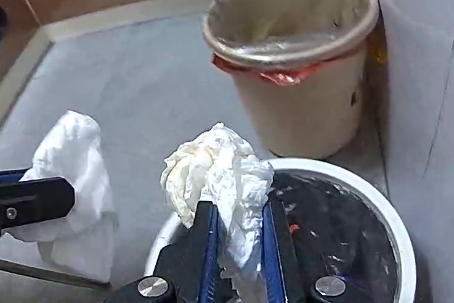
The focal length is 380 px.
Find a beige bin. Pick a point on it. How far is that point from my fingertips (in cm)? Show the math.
Where the fingertips would meet: at (240, 219), depth: about 12.9 cm
Beige bin: at (291, 102), depth: about 55.9 cm
Ahead = object depth - fingertip depth = 55.9 - 12.9 = 43.0 cm
Right of the fingertips: about 7.9 cm
Down from the fingertips: about -5.3 cm
Distance = sqrt(ahead^2 + right^2 + down^2) = sqrt(43.0^2 + 7.9^2 + (-5.3)^2) = 44.0 cm
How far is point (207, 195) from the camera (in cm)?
12.6
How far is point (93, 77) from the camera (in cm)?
104.6
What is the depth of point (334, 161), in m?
0.685
